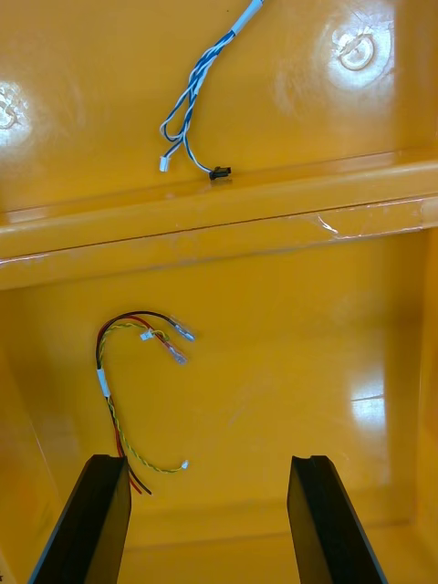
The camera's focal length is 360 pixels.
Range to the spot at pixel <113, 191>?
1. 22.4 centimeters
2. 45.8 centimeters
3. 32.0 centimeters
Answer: 1
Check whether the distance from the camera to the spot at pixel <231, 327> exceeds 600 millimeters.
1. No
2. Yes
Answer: 1
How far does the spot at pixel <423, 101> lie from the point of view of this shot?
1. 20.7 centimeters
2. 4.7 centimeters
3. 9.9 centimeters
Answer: 1
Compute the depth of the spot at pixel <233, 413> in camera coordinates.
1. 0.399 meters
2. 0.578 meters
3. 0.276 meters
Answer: 3
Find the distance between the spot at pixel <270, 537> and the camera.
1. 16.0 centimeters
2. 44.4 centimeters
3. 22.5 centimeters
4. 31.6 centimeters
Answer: 4
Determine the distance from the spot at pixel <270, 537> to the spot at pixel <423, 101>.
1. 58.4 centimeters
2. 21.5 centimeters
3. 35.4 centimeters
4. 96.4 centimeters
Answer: 3
